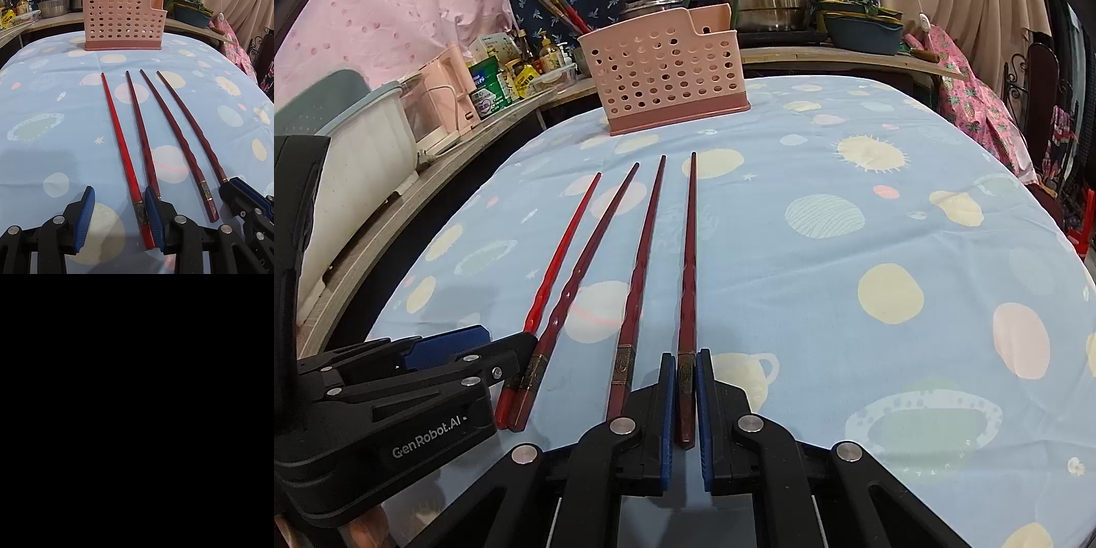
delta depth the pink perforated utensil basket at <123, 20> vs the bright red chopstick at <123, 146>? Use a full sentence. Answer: The pink perforated utensil basket at <123, 20> is more remote from the camera than the bright red chopstick at <123, 146> by 11.9 cm.
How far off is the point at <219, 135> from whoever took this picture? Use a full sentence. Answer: Along the camera's viewing axis, the point at <219, 135> is 18.3 cm out.
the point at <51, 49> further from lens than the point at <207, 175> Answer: yes
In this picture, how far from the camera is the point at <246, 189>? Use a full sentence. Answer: The photo places the point at <246, 189> at a depth of 11.1 cm.
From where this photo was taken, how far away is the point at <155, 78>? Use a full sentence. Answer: The camera depth at the point at <155, 78> is 24.4 cm.
